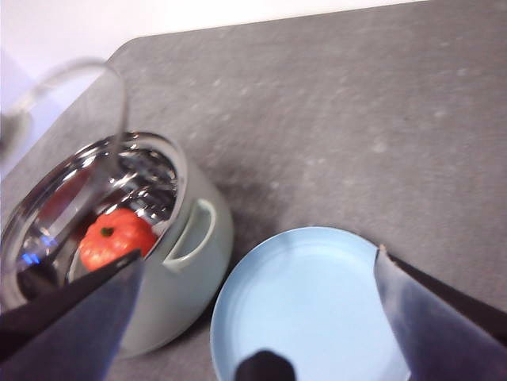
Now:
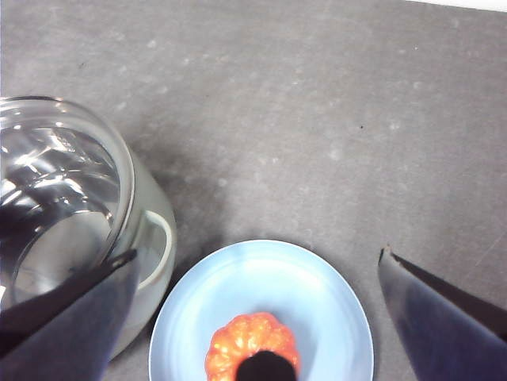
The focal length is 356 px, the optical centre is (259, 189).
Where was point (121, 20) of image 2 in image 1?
[193, 69]
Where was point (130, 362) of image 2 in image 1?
[199, 340]
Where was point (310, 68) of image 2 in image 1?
[354, 76]
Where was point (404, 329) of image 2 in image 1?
on the gripper
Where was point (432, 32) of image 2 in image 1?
[476, 20]
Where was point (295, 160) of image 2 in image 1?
[341, 158]
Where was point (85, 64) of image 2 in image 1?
[166, 108]
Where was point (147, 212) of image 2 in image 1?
[199, 201]
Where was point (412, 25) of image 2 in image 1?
[455, 19]
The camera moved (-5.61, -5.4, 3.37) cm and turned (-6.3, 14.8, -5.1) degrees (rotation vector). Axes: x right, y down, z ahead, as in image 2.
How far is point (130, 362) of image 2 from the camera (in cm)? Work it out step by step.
Match in image 1: (199, 340)
Lens distortion: small
With the camera's turn undone = (199, 340) rotated by (6.3, -14.8, 5.1) degrees = (90, 296)
Shift in y = 296 - 362 = -66 px
Pixels from centre = 296 - 189 = 107 px
Depth = (focal length * move down - pixels from centre * move ahead) / shift = (356 * (-5.4) - 107 * 3.37) / (-66) = (-1922.4 - 360.59) / (-66) = -2282.99 / (-66) = 34.6 cm
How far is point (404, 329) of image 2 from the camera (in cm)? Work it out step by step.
Match in image 1: it moves with the camera, so can't triangulate
Depth by eye ~ 11.2 cm
